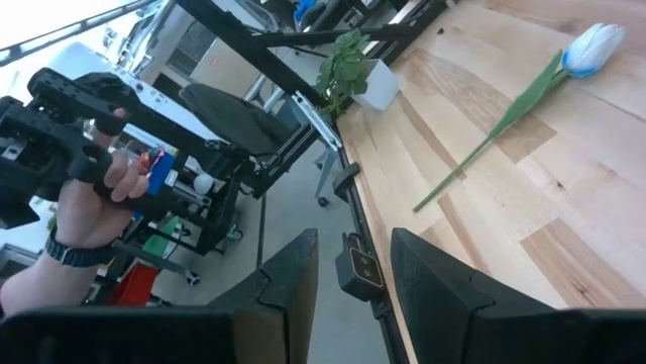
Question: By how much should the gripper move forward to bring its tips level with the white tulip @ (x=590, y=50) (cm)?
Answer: 23 cm

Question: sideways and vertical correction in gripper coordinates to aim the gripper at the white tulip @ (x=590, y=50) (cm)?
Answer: right: 24 cm; up: 7 cm

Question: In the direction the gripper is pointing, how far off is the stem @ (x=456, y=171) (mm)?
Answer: 270 mm

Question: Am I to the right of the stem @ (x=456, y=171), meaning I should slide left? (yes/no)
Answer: no

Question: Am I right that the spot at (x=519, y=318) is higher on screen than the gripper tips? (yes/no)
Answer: no

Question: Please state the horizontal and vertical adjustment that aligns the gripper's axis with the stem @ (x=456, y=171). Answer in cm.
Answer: right: 14 cm; down: 7 cm

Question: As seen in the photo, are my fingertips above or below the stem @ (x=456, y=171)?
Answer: below

